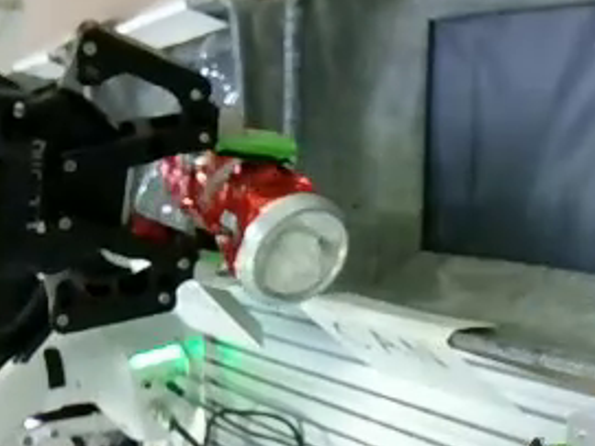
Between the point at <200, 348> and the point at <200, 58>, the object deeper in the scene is the point at <200, 348>.
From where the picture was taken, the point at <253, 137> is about 347 millimetres away.
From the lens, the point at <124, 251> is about 338 millimetres away.
